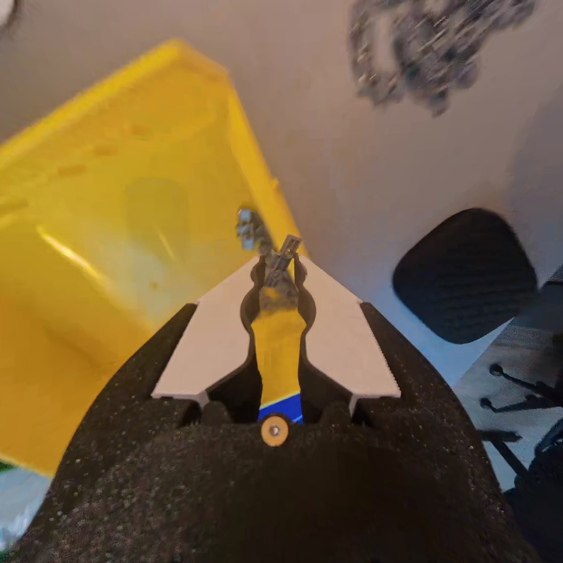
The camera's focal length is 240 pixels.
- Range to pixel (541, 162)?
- Around 22.5 cm
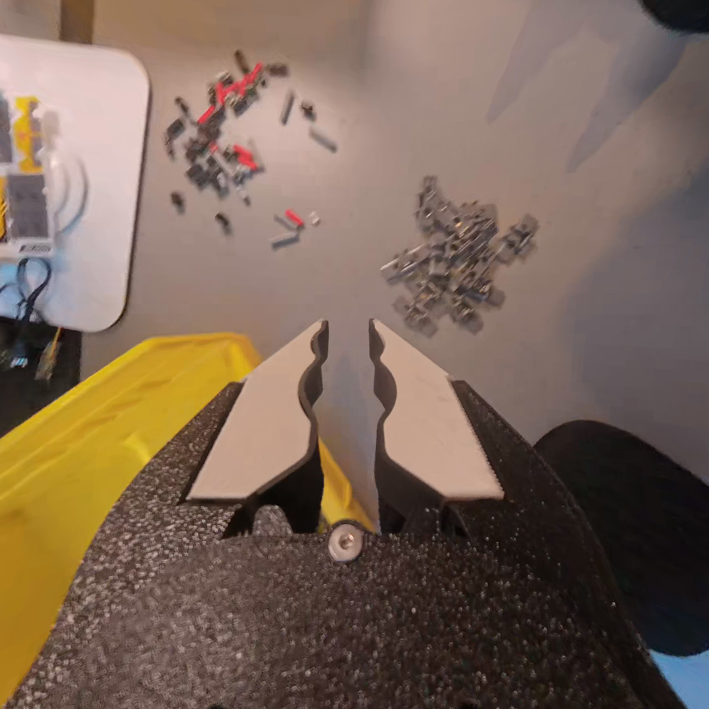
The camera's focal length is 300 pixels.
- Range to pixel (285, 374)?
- Around 9.9 cm
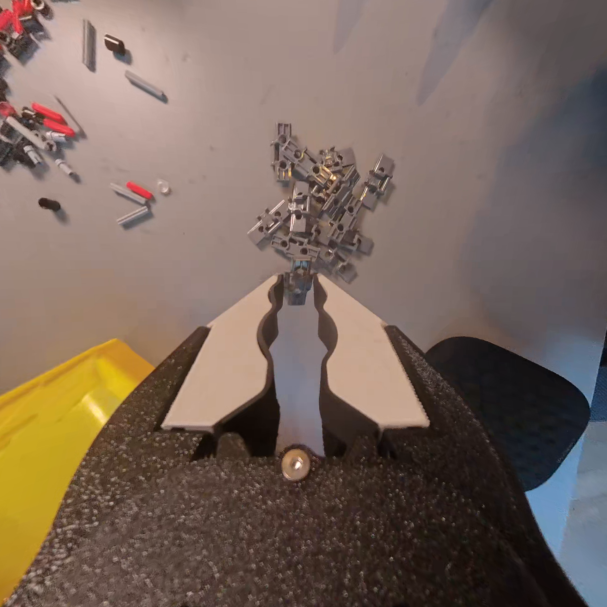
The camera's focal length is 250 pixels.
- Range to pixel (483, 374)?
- Around 21.9 cm
